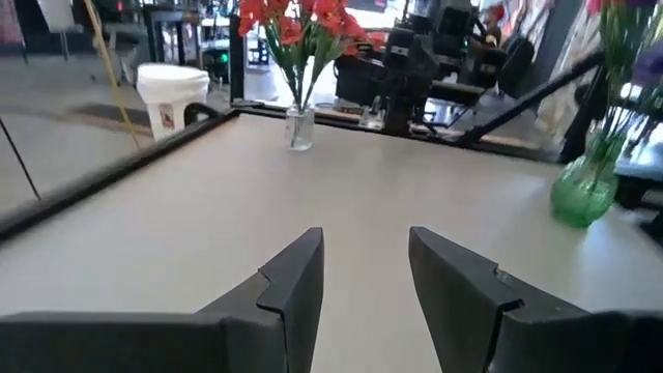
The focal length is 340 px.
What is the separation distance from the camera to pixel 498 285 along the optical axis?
67 mm

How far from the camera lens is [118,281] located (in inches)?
11.46

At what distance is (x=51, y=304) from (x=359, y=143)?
1.736 feet

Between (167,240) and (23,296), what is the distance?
0.377 feet

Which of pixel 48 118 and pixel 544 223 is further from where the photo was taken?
pixel 48 118

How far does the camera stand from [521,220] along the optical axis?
473 mm

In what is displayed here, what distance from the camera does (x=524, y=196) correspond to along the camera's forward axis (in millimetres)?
544

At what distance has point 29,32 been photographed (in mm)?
3902

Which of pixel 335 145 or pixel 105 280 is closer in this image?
pixel 105 280

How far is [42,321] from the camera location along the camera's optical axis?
0.116 ft

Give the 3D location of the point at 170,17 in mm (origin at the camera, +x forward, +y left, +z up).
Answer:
(3632, 1792, 1890)

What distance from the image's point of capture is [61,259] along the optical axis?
0.999 feet

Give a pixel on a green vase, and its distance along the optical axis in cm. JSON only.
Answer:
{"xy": [583, 199], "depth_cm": 45.4}

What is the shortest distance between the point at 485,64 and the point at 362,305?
1.453 feet

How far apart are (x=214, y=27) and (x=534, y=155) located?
4.02 m

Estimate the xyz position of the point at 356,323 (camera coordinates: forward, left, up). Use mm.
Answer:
(282, -19, -113)

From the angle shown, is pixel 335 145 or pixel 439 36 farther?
pixel 335 145

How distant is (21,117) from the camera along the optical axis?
104.53 inches
